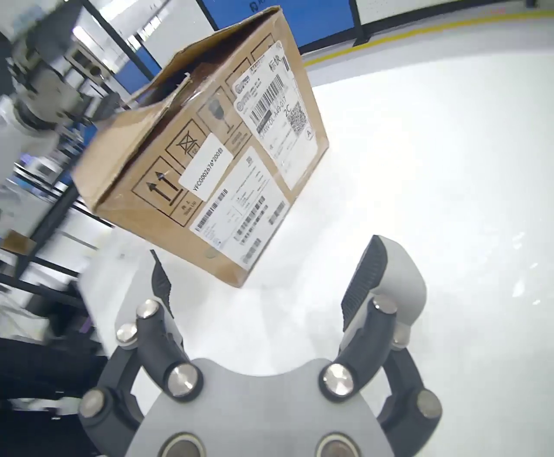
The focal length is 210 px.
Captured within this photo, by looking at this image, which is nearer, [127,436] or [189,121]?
[127,436]

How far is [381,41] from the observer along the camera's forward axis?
1.557m

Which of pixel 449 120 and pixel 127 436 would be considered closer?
pixel 127 436

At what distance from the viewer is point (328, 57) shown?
1.846 metres

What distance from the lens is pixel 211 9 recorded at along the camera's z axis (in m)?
1.922

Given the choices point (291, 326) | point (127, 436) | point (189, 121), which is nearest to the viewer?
point (127, 436)

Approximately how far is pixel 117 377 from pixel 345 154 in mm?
299

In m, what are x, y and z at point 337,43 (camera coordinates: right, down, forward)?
(0.693, -1.836, 1.870)

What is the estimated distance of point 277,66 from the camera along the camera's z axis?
197mm

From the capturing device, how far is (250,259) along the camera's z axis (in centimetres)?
25.4

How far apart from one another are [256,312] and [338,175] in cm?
19.2

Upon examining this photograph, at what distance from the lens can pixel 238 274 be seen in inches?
9.83

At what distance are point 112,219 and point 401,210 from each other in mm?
249

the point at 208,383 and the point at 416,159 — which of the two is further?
the point at 416,159

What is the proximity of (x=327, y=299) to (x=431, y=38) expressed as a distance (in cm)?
210.4

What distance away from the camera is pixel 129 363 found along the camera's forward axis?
78 mm

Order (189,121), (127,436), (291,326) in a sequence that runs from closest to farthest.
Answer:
(127,436)
(189,121)
(291,326)

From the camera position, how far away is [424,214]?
0.190 meters

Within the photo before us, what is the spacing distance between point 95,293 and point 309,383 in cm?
51.9

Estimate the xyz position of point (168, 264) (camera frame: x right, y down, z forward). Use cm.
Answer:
(-16.3, 5.2, 35.4)

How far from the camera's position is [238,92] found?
179mm

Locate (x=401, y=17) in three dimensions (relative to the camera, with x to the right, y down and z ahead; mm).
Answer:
(1087, -1731, 1460)

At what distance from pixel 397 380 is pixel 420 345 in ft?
0.348
